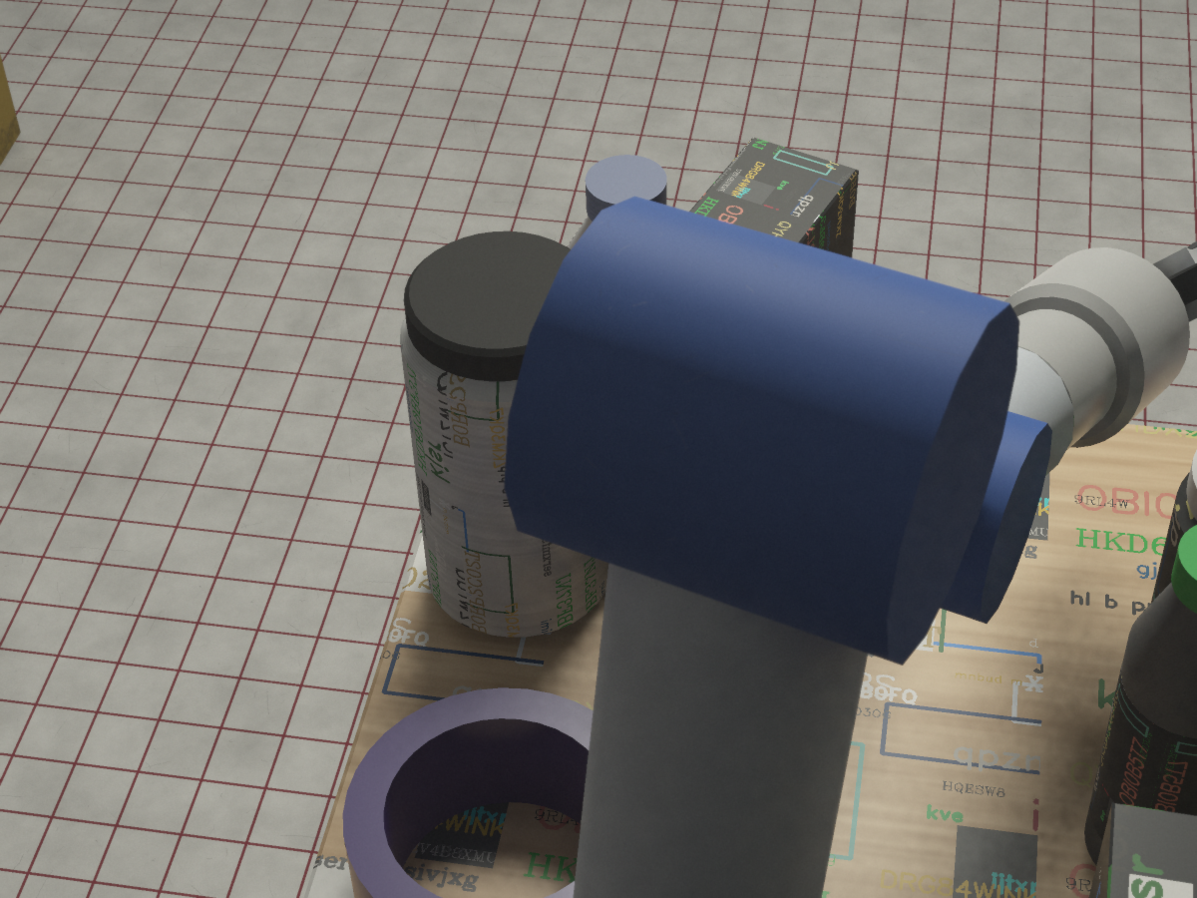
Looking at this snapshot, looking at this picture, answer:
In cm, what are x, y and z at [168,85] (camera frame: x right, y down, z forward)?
(-43.2, -36.5, 215.4)

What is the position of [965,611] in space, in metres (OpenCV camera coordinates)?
(0.106, 0.047, 0.622)

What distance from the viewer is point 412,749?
28.61 inches

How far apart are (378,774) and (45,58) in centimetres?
163.4

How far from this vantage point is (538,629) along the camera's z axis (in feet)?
2.673

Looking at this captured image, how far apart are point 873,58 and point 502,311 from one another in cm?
149.9

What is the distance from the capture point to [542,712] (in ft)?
2.417

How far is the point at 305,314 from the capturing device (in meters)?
1.897

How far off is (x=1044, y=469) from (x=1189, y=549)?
0.051m

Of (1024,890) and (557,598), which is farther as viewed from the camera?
(557,598)

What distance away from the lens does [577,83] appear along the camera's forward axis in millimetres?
2140

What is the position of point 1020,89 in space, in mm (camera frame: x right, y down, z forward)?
(416, -354, 2116)

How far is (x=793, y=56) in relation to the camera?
216.5 cm

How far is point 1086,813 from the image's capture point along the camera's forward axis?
0.760 meters

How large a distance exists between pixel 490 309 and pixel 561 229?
4.099 feet

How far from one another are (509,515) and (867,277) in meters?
0.434

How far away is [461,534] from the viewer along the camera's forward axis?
0.784 metres

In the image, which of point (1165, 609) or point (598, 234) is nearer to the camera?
point (598, 234)

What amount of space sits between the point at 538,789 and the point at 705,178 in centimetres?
132.5

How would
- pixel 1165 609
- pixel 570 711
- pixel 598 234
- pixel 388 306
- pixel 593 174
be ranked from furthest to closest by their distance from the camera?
pixel 388 306 → pixel 593 174 → pixel 570 711 → pixel 1165 609 → pixel 598 234

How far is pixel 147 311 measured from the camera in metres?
1.905

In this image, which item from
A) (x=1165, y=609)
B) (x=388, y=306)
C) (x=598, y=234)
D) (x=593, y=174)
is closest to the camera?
(x=598, y=234)

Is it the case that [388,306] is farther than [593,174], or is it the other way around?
[388,306]
